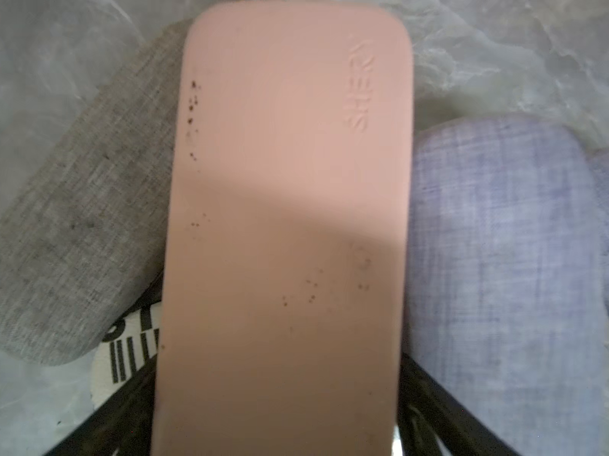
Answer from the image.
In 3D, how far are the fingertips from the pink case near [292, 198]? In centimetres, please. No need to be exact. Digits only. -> 6
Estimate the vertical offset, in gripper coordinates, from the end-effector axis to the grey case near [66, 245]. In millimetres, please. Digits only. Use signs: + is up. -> 36
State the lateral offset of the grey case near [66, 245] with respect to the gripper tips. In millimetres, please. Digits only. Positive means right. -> -84
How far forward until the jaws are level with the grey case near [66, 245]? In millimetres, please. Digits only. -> 25
